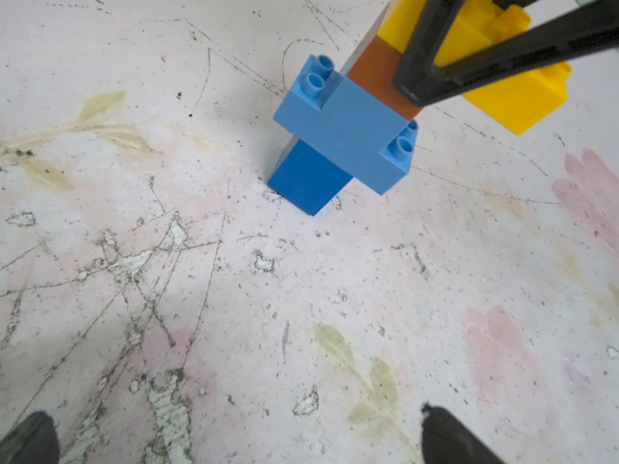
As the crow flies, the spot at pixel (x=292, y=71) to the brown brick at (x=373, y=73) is 12 cm.
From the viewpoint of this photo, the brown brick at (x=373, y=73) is 16 cm away.
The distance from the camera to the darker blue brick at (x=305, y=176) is 21 cm.
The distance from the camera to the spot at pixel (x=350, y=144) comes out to 18 cm.
